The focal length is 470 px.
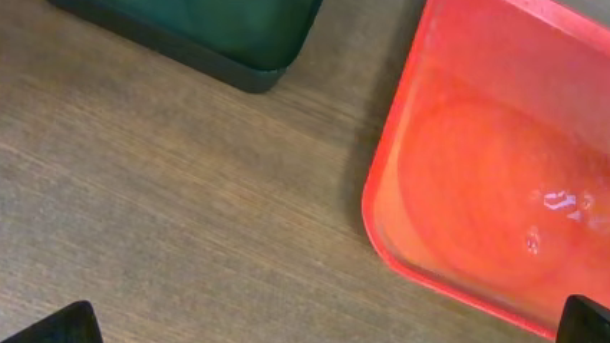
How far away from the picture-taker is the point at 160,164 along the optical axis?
30.1cm

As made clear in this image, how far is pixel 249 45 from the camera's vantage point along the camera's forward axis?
1.125 feet

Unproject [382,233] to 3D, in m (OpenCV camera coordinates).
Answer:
(0.053, 0.042, 0.316)

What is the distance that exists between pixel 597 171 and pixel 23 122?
0.43m

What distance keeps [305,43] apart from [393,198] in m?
0.14

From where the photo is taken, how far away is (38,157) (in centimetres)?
28.6

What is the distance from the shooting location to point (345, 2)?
1.250 feet

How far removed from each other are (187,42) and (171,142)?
2.57 inches

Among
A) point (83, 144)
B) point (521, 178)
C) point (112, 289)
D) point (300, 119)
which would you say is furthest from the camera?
point (521, 178)

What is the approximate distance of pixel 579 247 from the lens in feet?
1.15

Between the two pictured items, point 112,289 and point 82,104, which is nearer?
point 112,289

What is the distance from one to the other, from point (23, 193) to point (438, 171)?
27.0 cm

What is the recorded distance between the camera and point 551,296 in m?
0.33

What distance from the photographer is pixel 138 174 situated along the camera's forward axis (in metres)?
0.29

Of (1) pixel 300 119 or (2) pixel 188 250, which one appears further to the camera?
(1) pixel 300 119

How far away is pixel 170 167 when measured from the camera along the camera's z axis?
302 millimetres

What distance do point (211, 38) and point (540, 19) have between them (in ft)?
1.01

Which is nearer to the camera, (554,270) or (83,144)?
(83,144)

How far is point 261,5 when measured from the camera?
1.173 feet

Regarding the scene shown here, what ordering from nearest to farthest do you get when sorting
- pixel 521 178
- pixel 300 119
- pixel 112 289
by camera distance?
pixel 112 289
pixel 300 119
pixel 521 178

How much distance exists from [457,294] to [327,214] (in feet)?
0.33

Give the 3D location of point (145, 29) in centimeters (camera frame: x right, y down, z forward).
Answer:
(-10.3, -9.2, 30.5)

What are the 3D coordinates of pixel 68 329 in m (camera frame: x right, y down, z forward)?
(-0.043, 0.029, 0.088)
